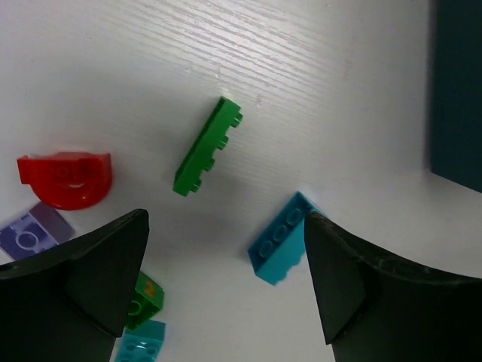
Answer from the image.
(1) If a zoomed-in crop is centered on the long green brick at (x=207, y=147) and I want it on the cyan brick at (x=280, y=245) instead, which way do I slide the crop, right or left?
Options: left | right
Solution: right
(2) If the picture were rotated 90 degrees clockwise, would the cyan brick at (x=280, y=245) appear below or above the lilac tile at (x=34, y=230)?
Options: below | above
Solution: below
